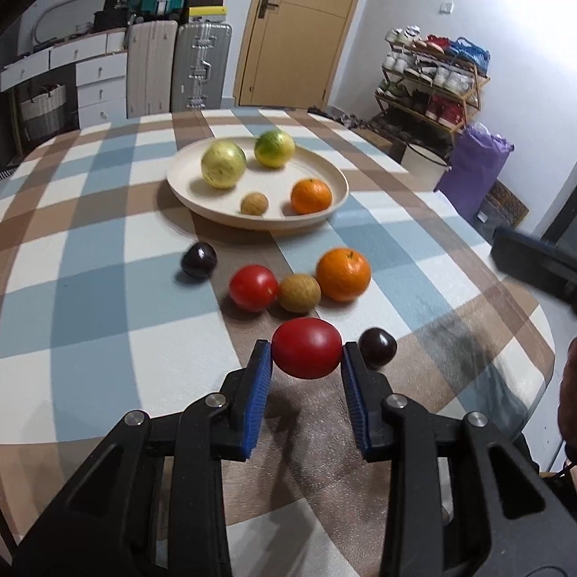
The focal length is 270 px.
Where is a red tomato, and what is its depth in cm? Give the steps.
Location: (307, 347)
Edges: (271, 348), (341, 348)
Size in pixels = 341 - 271 = 70 px
Real size: about 3.1 cm
Distance from the camera = focal length * real size / size in pixels = 270 * 3.1 / 70 = 12.0 cm
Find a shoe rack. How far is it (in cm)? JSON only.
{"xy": [448, 95], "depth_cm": 112.5}
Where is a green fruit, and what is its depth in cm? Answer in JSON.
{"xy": [223, 163], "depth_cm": 23.7}
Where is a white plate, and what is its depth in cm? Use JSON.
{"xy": [275, 181], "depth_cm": 30.5}
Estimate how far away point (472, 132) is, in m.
1.087
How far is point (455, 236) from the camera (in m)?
0.338
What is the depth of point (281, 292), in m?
0.179
